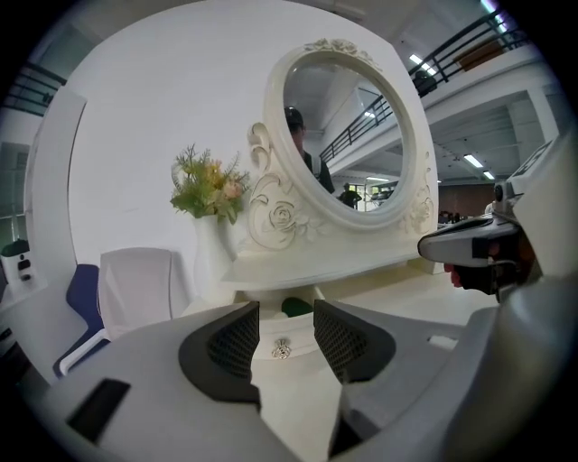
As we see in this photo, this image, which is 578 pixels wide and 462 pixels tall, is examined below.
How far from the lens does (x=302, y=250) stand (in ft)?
1.117

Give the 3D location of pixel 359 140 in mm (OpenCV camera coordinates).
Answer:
(2049, -2626, 3229)

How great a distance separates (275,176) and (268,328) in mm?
290

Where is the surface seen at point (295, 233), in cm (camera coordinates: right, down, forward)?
(1.8, 0.4, 33.1)

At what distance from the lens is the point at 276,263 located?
282mm

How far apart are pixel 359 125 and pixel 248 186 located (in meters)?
4.792

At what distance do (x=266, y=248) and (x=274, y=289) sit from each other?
0.137 meters

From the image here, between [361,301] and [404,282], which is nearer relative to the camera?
[361,301]

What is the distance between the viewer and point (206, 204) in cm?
24.4

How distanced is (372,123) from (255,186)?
4399 mm

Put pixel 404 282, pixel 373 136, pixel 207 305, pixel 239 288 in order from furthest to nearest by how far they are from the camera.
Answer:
pixel 373 136 → pixel 404 282 → pixel 207 305 → pixel 239 288

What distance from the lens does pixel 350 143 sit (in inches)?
143.08

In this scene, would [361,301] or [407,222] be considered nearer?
[361,301]

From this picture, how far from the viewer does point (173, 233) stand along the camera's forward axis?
1.064ft

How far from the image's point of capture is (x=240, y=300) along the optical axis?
0.705ft

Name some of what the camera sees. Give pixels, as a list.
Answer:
- small silvery knob (283, 349)

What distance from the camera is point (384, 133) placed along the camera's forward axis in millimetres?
2415

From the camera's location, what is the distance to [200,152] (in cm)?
27.8
